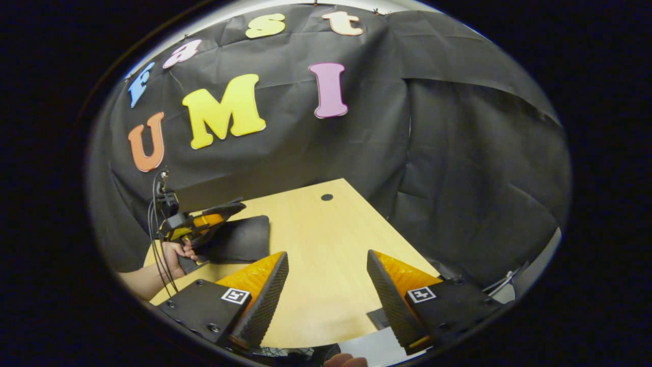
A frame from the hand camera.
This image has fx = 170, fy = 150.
The distance from the camera to the table near column 316, row 255 is 44.7 cm.
The distance of the table near column 316, row 255 from the jeans near column 242, row 239 is about 25.4 cm.
In camera coordinates, the surface at column 242, row 193 has a depth of 72.4 cm.
Seen from the camera, the surface at column 265, row 76 lies at a depth of 49.9 cm.
The jeans near column 242, row 239 appear at a camera distance of 46.9 cm.
Between the surface at column 206, row 249 and the surface at column 256, row 286, the object deeper in the scene is the surface at column 206, row 249.
